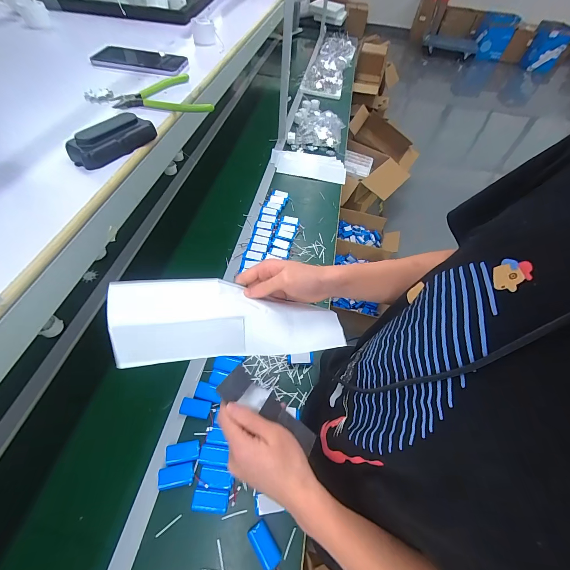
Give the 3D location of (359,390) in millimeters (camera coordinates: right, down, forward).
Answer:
(90, 129, 338)

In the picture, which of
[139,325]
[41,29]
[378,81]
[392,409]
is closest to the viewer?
[392,409]

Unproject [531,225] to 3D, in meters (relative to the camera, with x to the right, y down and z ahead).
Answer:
(0.196, -0.047, 0.220)

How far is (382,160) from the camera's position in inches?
80.13

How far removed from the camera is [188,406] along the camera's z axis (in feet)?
2.07

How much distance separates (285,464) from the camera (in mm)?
300

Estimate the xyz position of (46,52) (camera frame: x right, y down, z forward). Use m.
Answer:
(-0.562, -0.548, 0.653)

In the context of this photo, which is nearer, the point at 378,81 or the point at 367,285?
the point at 367,285

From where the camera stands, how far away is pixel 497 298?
21.4cm

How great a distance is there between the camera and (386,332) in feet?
1.14

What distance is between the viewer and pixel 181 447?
1.917 feet

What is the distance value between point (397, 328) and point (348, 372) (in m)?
0.11

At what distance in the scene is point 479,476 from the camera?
19.1cm

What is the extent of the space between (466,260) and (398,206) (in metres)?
2.44

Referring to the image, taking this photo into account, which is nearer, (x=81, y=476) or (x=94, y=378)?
(x=81, y=476)

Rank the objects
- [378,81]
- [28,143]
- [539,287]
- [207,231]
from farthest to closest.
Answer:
1. [378,81]
2. [207,231]
3. [28,143]
4. [539,287]

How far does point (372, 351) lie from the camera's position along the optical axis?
354mm

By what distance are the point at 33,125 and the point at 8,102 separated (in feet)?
0.21

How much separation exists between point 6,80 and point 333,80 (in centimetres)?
154.4

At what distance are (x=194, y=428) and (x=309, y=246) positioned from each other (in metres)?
0.64

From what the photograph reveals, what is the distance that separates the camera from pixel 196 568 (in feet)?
1.61

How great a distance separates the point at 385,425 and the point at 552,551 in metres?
0.14

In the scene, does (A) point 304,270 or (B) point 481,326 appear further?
(A) point 304,270
